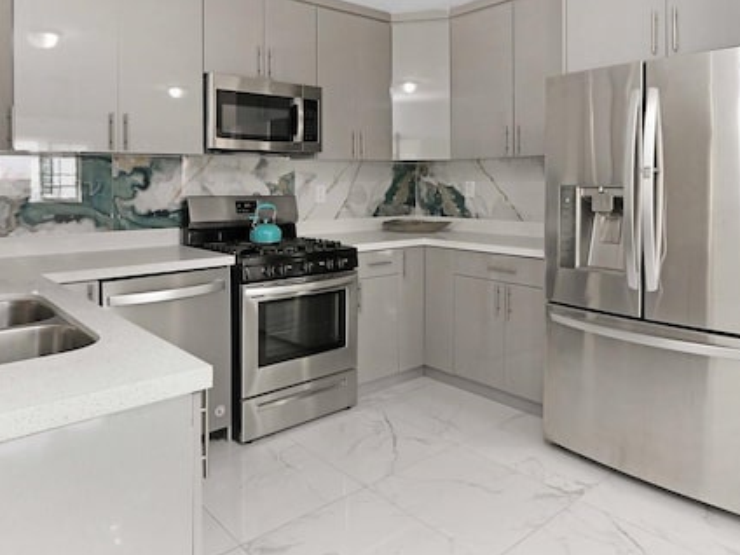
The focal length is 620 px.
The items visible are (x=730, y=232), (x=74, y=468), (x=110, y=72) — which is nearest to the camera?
(x=74, y=468)

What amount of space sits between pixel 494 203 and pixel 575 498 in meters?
2.09

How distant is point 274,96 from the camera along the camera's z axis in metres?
3.33

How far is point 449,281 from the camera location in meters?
3.72

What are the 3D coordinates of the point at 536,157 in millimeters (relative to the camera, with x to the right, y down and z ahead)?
(1011, -733, 3867)

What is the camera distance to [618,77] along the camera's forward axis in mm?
2542

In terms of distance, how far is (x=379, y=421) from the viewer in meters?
3.30

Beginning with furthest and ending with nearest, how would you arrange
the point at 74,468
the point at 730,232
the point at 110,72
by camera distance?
1. the point at 110,72
2. the point at 730,232
3. the point at 74,468

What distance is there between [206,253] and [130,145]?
24.7 inches

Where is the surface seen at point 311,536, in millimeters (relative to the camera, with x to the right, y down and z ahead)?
(-212, 926, 2198)

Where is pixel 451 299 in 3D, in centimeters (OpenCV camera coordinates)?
(48, 13, 373)

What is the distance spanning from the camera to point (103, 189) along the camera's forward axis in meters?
3.08

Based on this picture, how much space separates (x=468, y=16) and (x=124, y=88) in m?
2.15

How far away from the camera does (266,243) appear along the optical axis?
10.9 ft

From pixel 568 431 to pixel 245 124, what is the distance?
2195 mm

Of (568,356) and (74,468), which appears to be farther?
(568,356)

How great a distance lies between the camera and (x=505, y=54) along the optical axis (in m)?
3.66

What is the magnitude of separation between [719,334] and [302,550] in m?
1.70

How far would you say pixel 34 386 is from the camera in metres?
0.99

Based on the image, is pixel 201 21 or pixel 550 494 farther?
pixel 201 21

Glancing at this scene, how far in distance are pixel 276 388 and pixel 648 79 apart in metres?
2.12

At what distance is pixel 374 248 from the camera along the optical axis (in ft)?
11.7

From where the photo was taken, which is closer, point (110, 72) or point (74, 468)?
point (74, 468)
